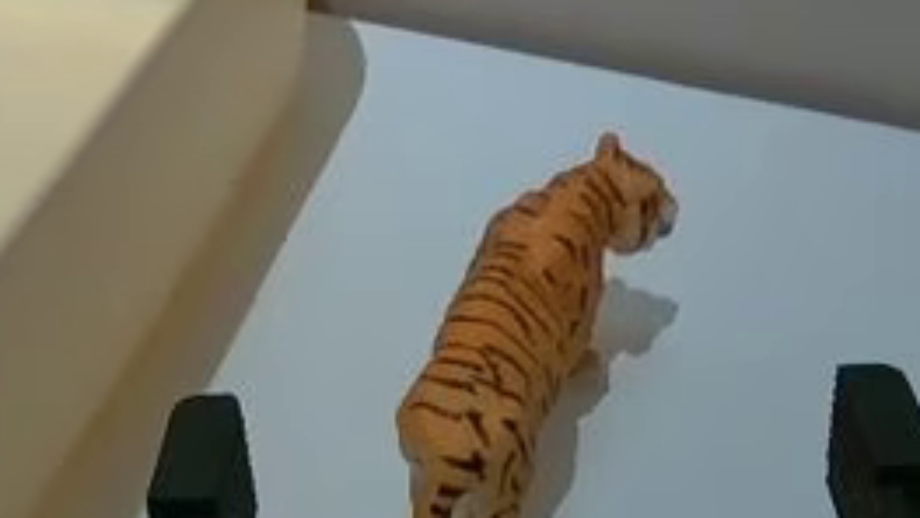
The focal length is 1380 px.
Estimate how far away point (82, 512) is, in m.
0.265
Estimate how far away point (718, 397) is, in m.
0.300
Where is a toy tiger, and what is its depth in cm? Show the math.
Location: (508, 358)
Edges: (408, 392), (534, 452)
Size in pixels = sqrt((534 - 408)^2 + (452 - 392)^2) = 140 px
Physical size: about 2.4 cm
Distance = focal length * physical size / size in pixels = 1380 * 2.4 / 140 = 23.7 cm
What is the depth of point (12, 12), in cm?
37.3
